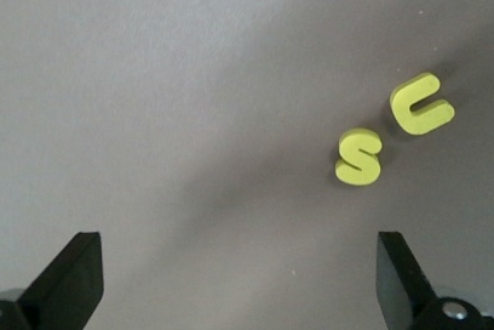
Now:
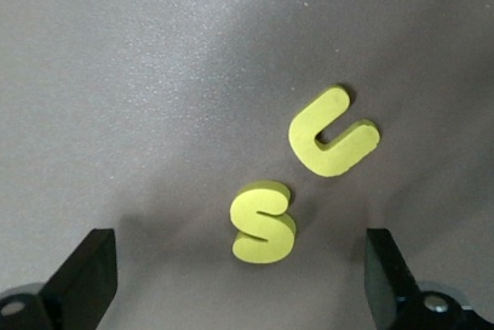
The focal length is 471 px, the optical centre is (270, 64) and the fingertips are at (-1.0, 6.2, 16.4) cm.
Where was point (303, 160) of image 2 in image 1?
[398, 119]
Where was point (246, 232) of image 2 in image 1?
[348, 161]
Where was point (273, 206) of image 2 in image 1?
[370, 147]
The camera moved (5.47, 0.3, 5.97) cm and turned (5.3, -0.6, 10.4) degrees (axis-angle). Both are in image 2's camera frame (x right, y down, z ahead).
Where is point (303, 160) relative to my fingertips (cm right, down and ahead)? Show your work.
Match in image 1: (398, 119)
Lens distortion: small
Without the rotation = (398, 119) rotated by (-5.3, 0.6, -10.4) degrees = (417, 139)
Parallax in x = 417 − 303 = 114 px
Pixels from centre = 417 − 270 = 147 px
Depth = (focal length × move right − pixels from centre × move ahead) / parallax = (471 × 5.47 − 147 × 5.97) / 114 = (2576.37 − 877.59) / 114 = 1698.78 / 114 = 14.9 cm
Right of the camera = (x − centre x) × depth / focal length = (303 − 270) × 14.9 / 471 = 1.0 cm
Down from the camera = (y − centre y) × depth / focal length = (160 − 64) × 14.9 / 471 = 3.0 cm
From the fingertips = (right, down, depth) − fingertips = (1.0, 3.0, 14.9) − (-1.0, 6.2, 16.4) = (2.0, -3.2, -1.5) cm
Between the fingers? no
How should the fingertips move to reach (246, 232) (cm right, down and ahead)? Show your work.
Match in image 1: (348, 161)
Lens distortion: small
Without the rotation = (348, 161) rotated by (-5.3, 0.6, -10.4) degrees = (375, 191)
Parallax in x = 375 − 246 = 129 px
Pixels from centre = 375 − 270 = 105 px
Depth = (focal length × move right − pixels from centre × move ahead) / parallax = (471 × 5.47 − 105 × 5.97) / 129 = (2576.37 − 626.85) / 129 = 1949.52 / 129 = 15.1 cm
Right of the camera = (x − centre x) × depth / focal length = (246 − 270) × 15.1 / 471 = -0.8 cm
Down from the camera = (y − centre y) × depth / focal length = (232 − 64) × 15.1 / 471 = 5.4 cm
From the fingertips = (right, down, depth) − fingertips = (-0.8, 5.4, 15.1) − (-1.0, 6.2, 16.4) = (0.2, -0.8, -1.3) cm
Between the fingers? yes
